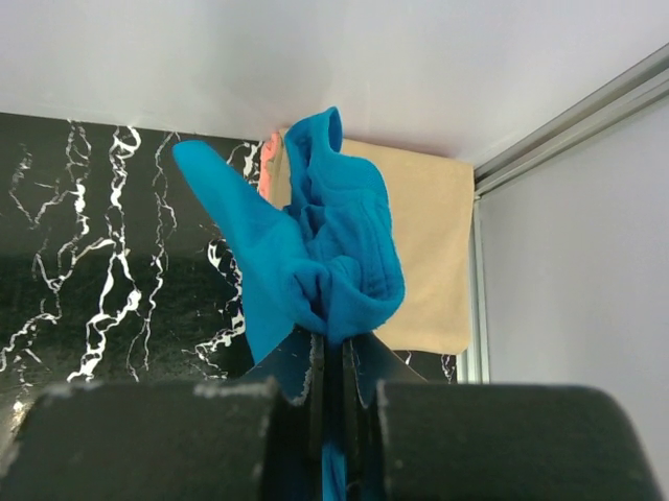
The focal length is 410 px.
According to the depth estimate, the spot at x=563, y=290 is 424 mm from the camera.
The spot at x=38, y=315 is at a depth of 381 mm.
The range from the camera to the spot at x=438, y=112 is 402 mm.
